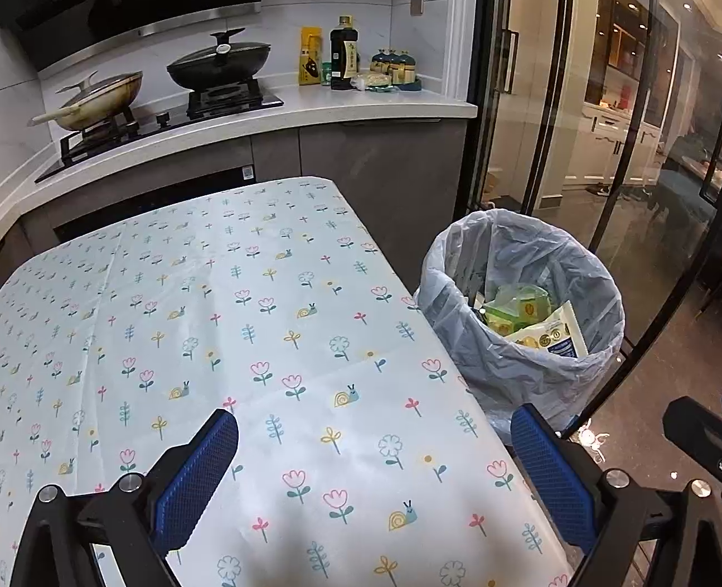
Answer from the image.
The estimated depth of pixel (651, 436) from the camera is 883 mm.
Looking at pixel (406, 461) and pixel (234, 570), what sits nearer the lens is pixel (234, 570).
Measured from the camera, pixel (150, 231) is 446 mm away.
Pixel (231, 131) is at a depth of 698 mm.
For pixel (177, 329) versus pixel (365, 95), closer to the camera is pixel (177, 329).
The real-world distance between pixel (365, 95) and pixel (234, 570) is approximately 1061 mm.
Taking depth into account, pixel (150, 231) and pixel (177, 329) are 243 mm apart.
